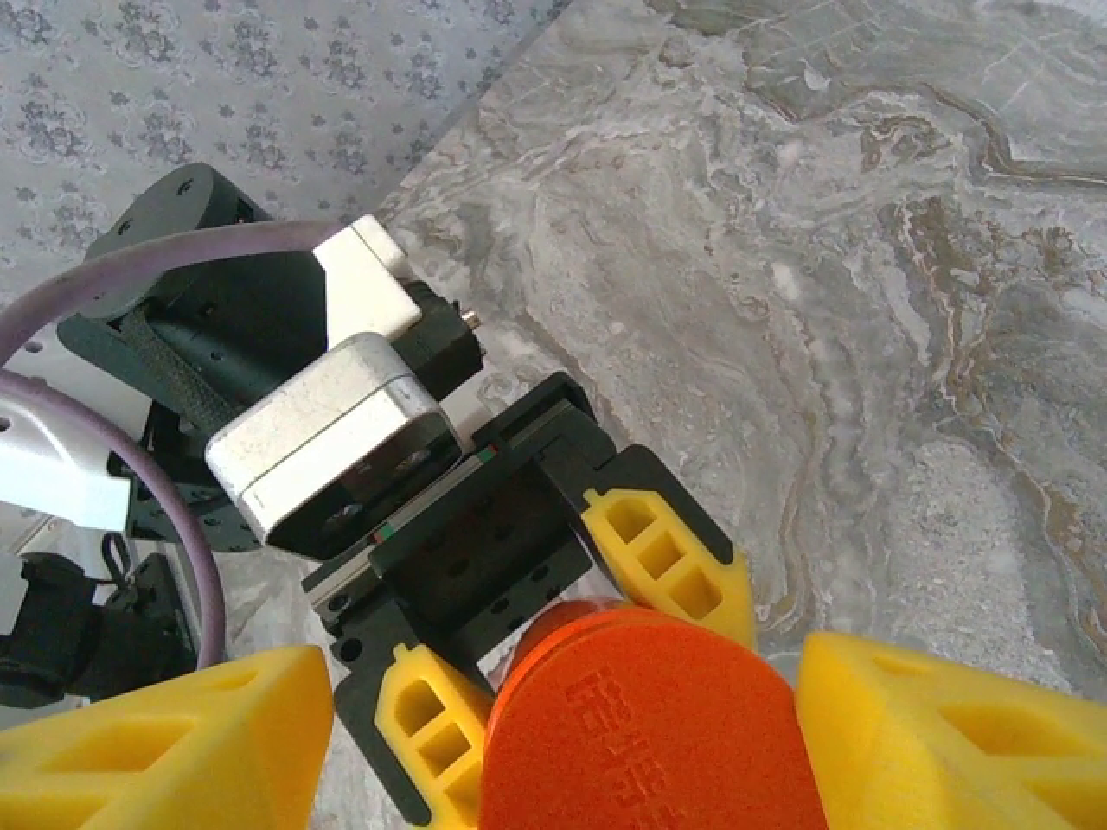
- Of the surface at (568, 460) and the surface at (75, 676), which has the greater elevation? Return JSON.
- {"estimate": "surface at (568, 460)"}
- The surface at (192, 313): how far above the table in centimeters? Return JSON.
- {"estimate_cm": 26.6}
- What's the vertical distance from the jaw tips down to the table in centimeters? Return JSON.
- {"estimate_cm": 26.1}
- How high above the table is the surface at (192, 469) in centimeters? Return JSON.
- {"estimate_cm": 21.0}
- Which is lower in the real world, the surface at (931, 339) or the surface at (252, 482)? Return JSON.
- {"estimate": "surface at (931, 339)"}
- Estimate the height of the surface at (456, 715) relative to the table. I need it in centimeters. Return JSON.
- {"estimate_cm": 20.8}
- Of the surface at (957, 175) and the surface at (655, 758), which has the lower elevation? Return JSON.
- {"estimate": "surface at (957, 175)"}
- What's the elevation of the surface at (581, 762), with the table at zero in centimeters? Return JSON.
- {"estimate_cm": 25.8}
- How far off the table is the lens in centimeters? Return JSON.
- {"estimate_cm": 34.8}
